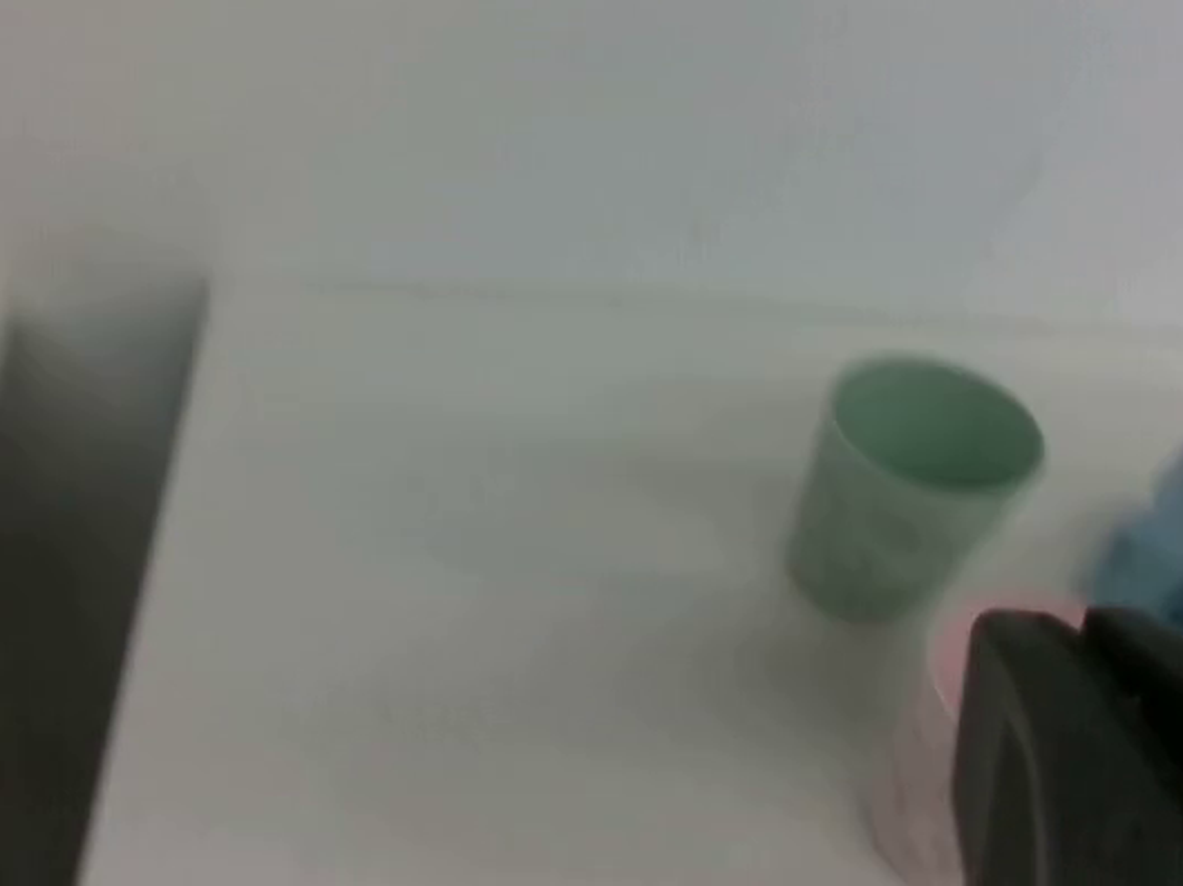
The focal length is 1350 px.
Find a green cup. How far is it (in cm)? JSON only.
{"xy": [931, 448], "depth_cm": 52.9}
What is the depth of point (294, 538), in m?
0.534
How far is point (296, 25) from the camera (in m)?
0.564
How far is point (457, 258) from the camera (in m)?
0.645
